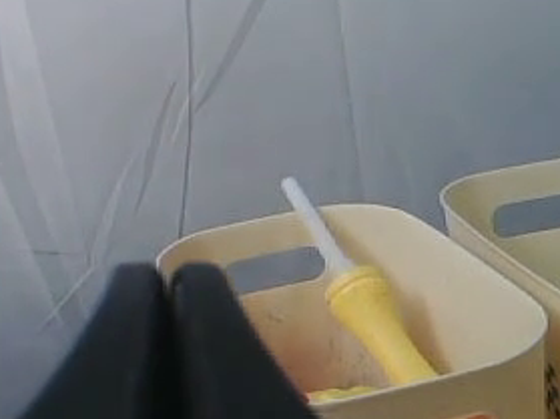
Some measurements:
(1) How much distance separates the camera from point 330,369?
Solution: 755 mm
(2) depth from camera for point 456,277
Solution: 641 mm
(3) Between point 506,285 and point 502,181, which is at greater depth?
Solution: Point 502,181
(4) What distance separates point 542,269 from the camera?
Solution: 794 mm
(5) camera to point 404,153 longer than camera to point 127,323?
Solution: Yes
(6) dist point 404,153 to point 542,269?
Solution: 173 mm
